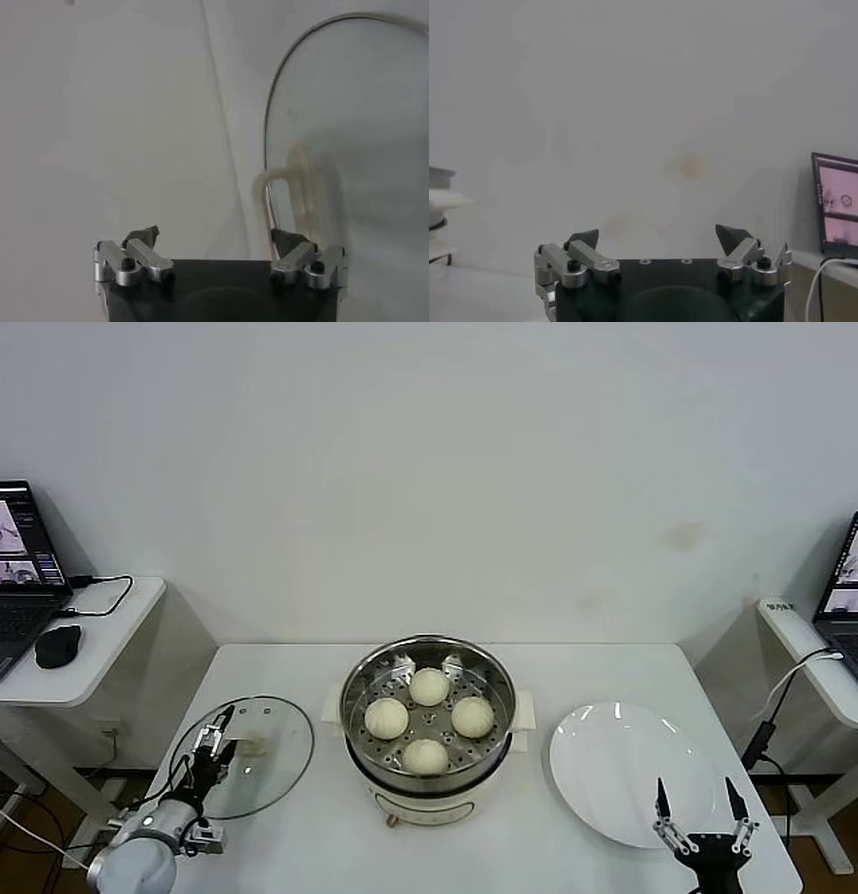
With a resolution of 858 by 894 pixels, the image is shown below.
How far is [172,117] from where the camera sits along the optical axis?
55.1 centimetres

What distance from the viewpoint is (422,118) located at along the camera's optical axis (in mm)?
162

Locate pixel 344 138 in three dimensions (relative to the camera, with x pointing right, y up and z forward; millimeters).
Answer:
(102, 17, 228)

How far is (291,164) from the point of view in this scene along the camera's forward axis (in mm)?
321

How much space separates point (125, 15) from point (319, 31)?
0.443 metres

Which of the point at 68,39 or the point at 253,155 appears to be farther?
the point at 68,39

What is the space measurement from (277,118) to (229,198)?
0.850 ft

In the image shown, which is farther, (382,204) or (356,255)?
(356,255)

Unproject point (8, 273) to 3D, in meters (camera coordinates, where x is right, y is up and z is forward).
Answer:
(-0.378, -0.206, 0.507)

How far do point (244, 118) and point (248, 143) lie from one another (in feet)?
0.130

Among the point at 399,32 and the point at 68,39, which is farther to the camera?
the point at 68,39

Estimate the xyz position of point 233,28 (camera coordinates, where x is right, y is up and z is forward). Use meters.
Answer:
(0.027, 0.188, 0.409)

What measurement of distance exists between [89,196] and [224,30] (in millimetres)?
376

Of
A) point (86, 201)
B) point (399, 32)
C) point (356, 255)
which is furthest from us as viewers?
point (86, 201)

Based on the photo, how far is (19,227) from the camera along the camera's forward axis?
0.511 meters

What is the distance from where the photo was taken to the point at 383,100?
0.184 m

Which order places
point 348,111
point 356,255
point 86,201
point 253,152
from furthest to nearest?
point 86,201, point 253,152, point 356,255, point 348,111

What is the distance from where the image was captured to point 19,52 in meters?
0.518

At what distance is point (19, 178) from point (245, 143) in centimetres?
41.8

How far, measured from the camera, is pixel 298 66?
0.270 metres

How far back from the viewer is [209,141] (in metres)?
0.556

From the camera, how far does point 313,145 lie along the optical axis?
10.78 inches

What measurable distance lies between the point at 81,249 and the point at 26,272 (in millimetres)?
107
